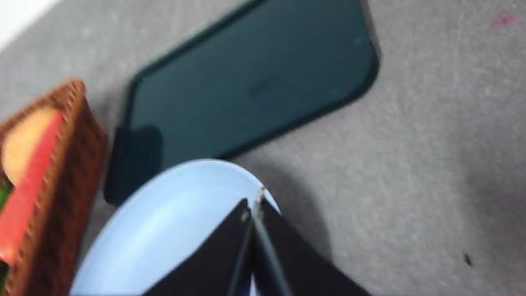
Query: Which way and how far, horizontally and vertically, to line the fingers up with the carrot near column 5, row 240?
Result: 0.190 meters left, then 0.137 meters down
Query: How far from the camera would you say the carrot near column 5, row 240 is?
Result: 0.348 meters
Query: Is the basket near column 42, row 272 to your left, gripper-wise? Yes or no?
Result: yes
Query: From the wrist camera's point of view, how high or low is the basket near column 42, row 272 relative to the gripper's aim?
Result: 0.162 meters down
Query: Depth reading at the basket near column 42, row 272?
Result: 0.350 meters
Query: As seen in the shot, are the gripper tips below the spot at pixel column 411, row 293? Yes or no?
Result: no
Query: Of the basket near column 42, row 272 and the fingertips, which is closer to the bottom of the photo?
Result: the basket near column 42, row 272
